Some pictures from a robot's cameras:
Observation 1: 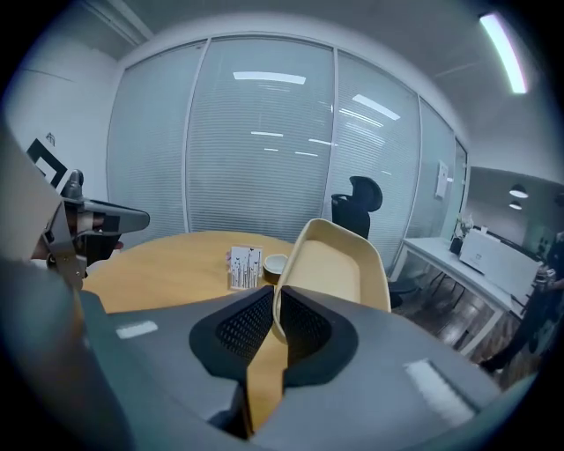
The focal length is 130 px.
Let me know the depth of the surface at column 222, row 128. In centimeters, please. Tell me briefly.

Approximately 75.8 cm.

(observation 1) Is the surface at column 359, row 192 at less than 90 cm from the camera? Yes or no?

yes

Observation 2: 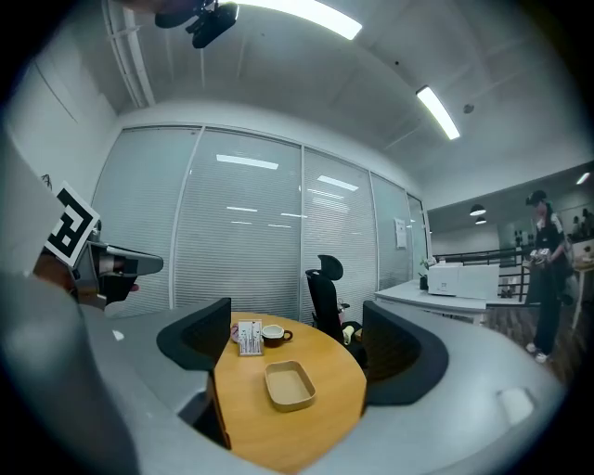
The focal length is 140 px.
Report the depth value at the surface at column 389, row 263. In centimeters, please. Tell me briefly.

Estimated at 168.3 cm.

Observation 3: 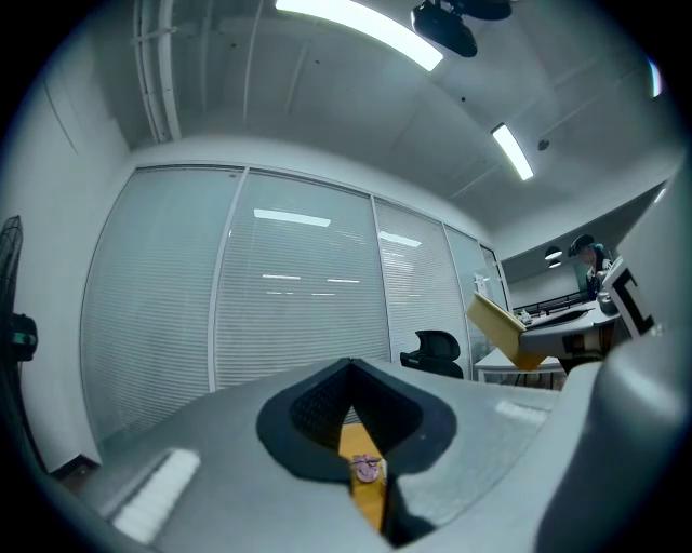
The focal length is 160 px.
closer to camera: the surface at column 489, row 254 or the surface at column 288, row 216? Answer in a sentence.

The surface at column 288, row 216 is closest.

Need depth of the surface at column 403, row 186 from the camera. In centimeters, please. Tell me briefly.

169.8 cm or so.

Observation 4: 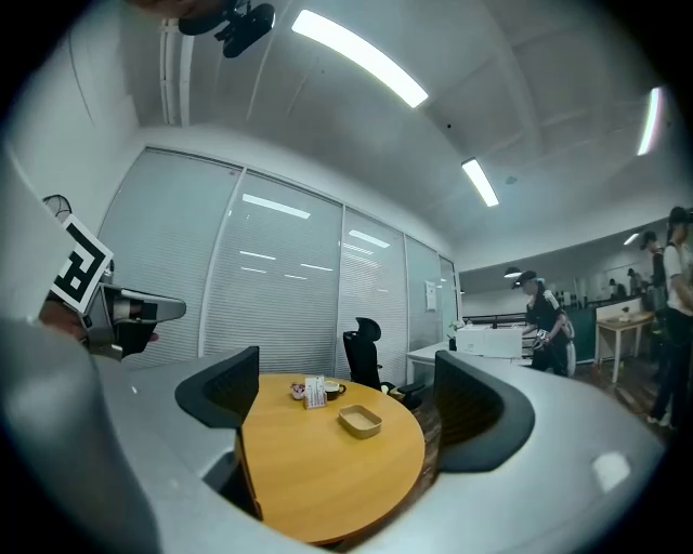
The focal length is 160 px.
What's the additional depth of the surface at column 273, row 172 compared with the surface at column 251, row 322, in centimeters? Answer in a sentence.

I'd say 24.4 cm.

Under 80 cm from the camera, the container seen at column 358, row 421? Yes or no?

yes

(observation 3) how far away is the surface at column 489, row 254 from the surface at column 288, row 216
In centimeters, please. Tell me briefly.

Looks like 328.1 cm.

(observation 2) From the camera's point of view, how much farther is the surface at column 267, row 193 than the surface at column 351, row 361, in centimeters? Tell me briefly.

About 82.7 cm.

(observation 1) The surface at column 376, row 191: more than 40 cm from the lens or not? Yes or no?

yes

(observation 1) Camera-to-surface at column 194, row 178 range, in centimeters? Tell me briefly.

Maybe 84.7 cm.

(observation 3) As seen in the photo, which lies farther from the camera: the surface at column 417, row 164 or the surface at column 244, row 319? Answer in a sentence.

The farther one is the surface at column 417, row 164.

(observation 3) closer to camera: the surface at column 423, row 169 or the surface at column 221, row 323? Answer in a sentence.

Pretty sure it's the surface at column 221, row 323.

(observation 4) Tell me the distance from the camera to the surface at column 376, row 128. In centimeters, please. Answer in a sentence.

It's about 172.1 cm away.

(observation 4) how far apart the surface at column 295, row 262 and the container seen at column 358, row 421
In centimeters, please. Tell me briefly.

Roughly 116.5 cm in a straight line.

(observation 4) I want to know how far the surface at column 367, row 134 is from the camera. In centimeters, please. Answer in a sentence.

That's 181.9 cm.

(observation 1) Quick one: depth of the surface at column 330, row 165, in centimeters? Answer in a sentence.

It's roughly 88.3 cm from the lens.

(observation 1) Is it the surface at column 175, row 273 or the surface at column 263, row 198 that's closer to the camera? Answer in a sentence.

The surface at column 175, row 273 is nearer the lens.

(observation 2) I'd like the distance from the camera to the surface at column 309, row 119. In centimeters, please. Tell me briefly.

Somewhere near 151.8 cm.

